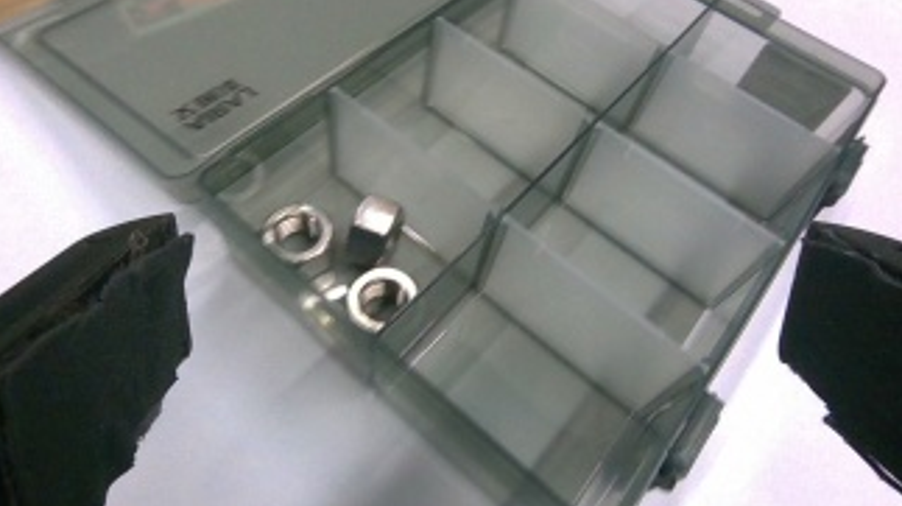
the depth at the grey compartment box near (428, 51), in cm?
21.1 cm.
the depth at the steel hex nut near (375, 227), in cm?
18.2 cm.
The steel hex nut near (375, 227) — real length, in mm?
22 mm.
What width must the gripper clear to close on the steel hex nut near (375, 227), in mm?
14 mm.
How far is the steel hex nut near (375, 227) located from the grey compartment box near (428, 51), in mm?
69 mm.
